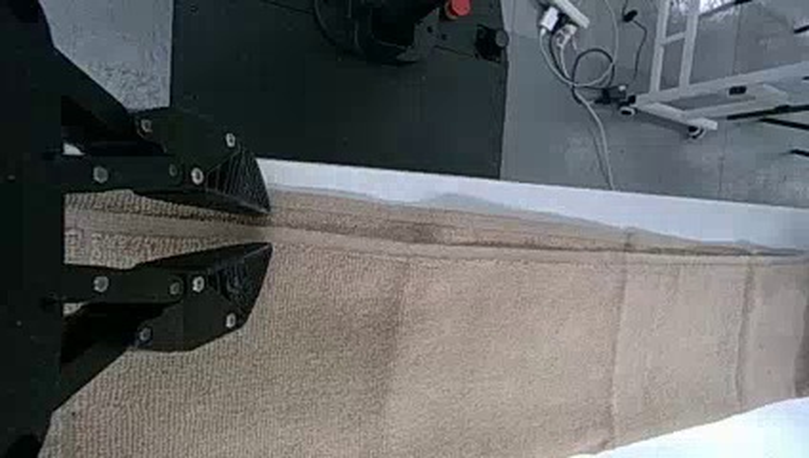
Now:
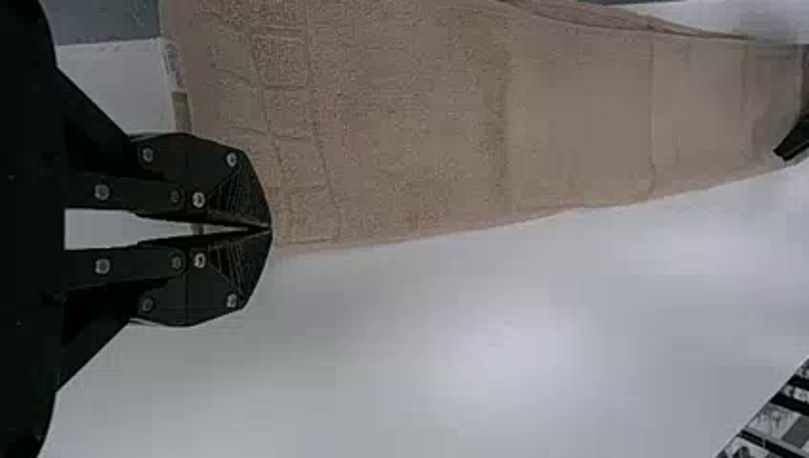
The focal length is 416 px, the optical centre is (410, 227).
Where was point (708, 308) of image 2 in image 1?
out of view
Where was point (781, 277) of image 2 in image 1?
out of view
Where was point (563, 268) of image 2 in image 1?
out of view
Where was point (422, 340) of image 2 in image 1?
out of view
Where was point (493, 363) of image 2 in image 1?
out of view
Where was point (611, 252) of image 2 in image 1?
out of view
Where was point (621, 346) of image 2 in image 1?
out of view
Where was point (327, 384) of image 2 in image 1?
out of view
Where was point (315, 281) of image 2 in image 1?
out of view
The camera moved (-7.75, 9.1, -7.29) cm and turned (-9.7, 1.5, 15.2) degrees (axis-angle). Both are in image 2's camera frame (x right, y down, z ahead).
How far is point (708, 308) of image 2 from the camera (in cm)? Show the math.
In image 1: out of view, so can't triangulate
Depth ≈ 52.2 cm
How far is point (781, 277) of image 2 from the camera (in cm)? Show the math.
In image 1: out of view, so can't triangulate
Depth ≈ 62.6 cm
